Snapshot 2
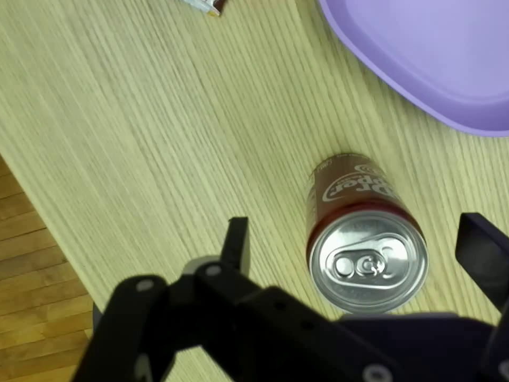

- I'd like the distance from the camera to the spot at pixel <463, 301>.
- 28.8 centimeters.
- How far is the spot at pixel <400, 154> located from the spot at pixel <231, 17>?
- 14.3 centimeters.
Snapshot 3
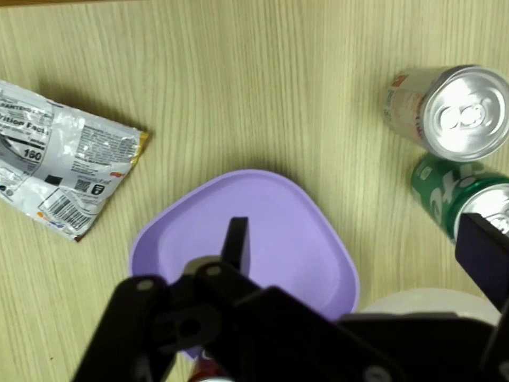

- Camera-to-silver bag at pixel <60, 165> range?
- 33.4 centimeters.
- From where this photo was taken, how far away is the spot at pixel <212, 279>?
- 10.9 centimeters.
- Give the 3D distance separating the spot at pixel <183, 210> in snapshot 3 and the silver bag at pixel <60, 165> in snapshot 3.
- 10.7 centimeters.
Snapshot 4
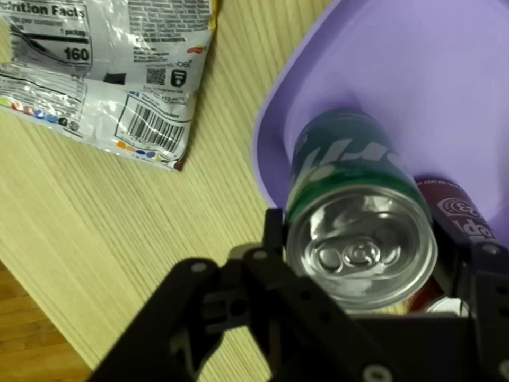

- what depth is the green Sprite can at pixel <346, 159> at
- 15.0 centimeters.
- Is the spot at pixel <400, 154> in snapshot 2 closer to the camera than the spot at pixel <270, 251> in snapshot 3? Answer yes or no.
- Yes.
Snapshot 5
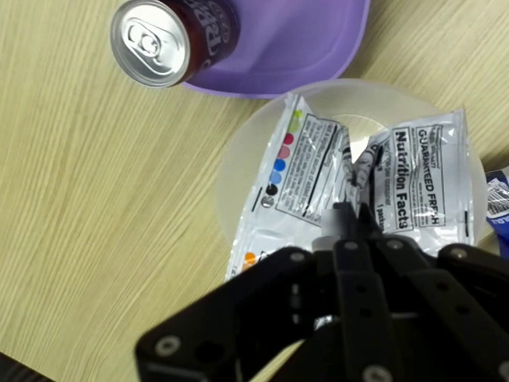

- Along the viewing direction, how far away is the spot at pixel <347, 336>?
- 7.8 centimeters.
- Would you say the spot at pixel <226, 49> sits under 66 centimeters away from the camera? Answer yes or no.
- Yes.
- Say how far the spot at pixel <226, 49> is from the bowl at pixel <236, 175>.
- 9.9 centimeters.
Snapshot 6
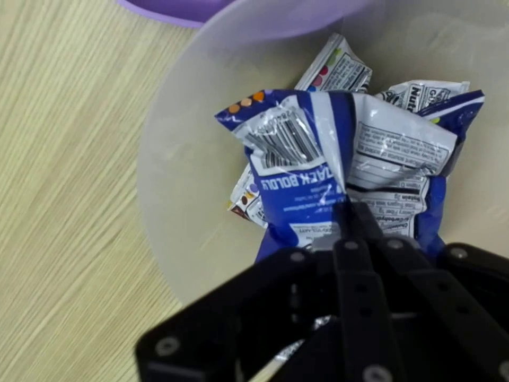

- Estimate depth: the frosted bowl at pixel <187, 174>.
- 21.1 centimeters.
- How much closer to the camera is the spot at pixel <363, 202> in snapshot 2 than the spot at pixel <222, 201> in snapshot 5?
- 13.7 centimeters.
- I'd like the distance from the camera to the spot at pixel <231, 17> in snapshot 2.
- 24.5 centimeters.
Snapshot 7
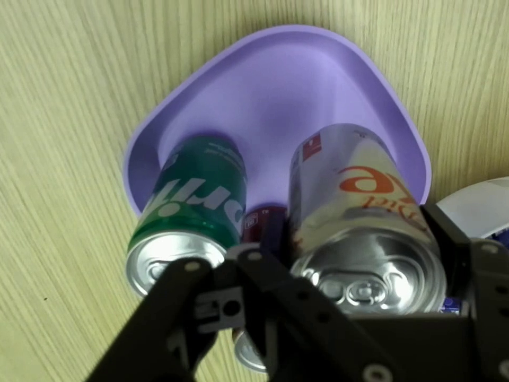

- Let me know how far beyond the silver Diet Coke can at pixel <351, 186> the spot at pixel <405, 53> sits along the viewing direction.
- 9.9 centimeters.
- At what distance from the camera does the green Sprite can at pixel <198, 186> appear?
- 20.8 centimeters.
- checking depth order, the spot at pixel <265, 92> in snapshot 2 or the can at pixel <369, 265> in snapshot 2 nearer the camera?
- The can at pixel <369, 265> in snapshot 2.
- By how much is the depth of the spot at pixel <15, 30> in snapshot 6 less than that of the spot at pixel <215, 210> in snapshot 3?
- 7.8 centimeters.
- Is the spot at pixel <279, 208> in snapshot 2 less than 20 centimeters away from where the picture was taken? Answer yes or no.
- No.
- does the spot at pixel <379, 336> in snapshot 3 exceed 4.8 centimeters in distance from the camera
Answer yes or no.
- Yes.
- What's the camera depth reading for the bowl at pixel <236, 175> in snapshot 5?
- 30.9 centimeters.
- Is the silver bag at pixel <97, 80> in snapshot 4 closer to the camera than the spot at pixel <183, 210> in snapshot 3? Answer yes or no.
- Yes.
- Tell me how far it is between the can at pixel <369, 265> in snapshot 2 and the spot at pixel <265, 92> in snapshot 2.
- 13.7 centimeters.
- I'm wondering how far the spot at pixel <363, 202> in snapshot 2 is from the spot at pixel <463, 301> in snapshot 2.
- 17.8 centimeters.
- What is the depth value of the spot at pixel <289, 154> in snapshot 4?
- 25.6 centimeters.
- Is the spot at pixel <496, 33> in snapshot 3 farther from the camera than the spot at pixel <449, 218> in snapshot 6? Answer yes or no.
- Yes.
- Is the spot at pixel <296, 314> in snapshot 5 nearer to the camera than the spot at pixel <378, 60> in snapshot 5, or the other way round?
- The spot at pixel <296, 314> in snapshot 5.
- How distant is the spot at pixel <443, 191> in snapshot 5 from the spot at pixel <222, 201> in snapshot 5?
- 18.0 centimeters.
